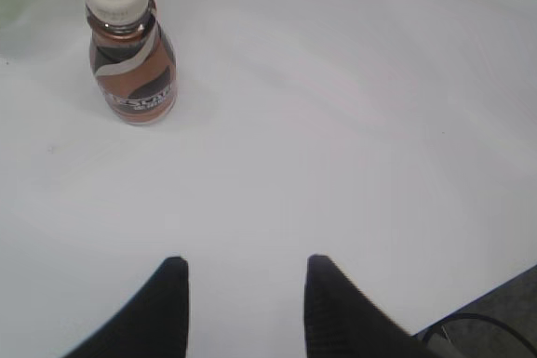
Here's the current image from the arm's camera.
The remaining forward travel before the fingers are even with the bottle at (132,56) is 182mm.
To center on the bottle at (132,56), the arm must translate left.
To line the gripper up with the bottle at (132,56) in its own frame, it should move 68mm to the left and 37mm up.
